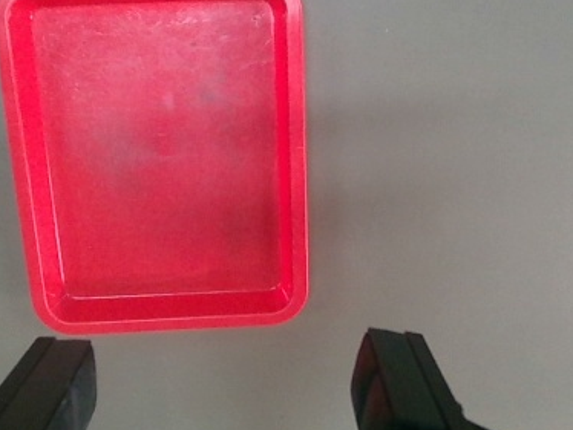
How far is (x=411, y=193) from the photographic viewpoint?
1.925 feet

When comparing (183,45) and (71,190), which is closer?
(183,45)

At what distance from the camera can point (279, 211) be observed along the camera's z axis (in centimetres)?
58.1

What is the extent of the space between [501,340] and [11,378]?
1.870ft

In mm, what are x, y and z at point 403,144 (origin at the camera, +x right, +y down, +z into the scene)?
(112, -68, 570)

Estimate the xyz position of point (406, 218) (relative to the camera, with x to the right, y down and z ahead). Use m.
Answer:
(0.119, 0.002, 0.595)

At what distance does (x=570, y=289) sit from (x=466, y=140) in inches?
7.99

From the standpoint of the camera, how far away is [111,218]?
1.875 feet

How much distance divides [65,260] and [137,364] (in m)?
0.135

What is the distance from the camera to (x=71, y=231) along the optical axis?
22.55 inches

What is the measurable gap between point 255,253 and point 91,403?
39.3cm

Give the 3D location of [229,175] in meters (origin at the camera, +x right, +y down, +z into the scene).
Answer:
(-0.055, -0.039, 0.566)

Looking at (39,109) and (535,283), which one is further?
(535,283)

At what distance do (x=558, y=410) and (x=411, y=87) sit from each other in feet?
1.321

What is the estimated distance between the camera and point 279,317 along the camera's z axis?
593 millimetres

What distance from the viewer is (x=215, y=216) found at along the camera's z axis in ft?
1.899

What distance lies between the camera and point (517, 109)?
22.30 inches

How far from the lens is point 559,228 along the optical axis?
24.02 inches

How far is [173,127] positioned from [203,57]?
0.071 m

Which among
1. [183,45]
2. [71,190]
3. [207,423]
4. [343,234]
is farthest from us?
[207,423]

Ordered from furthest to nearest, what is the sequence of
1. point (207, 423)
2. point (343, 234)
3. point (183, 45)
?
point (207, 423) → point (343, 234) → point (183, 45)

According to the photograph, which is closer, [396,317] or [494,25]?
[494,25]

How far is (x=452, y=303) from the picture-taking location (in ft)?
2.066
